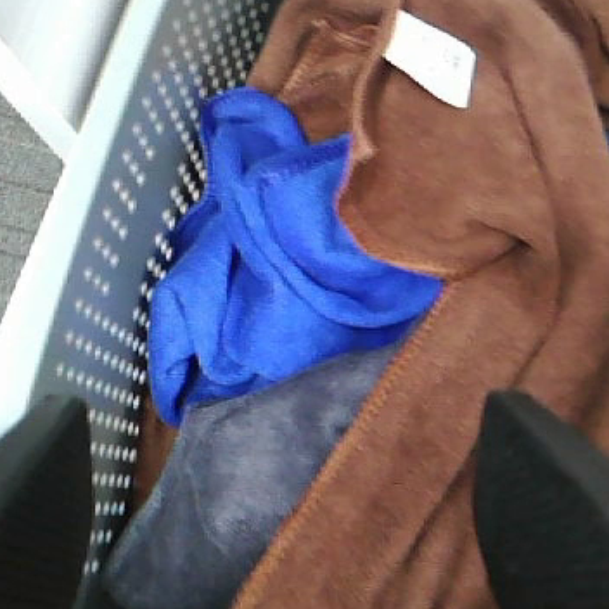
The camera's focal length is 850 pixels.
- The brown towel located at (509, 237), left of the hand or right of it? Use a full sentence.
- The brown towel located at (509, 237) lies to the gripper's right.
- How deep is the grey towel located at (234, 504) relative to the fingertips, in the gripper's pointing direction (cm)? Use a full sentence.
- The forward distance from the fingertips along the approach axis to the grey towel located at (234, 504) is 13.6 cm.
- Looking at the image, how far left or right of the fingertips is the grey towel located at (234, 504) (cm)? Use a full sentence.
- To be in line with the grey towel located at (234, 504), the fingertips should slide 1.4 cm left.
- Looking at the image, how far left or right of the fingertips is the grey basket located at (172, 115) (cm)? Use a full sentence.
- The left/right gap between the gripper fingers and the grey basket located at (172, 115) measures 3.7 cm left.
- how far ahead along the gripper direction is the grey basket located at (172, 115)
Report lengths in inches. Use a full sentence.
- Looking down the gripper's axis, the fingertips are behind the grey basket located at (172, 115) by 8.3 in.
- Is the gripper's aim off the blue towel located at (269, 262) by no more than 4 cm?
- No.
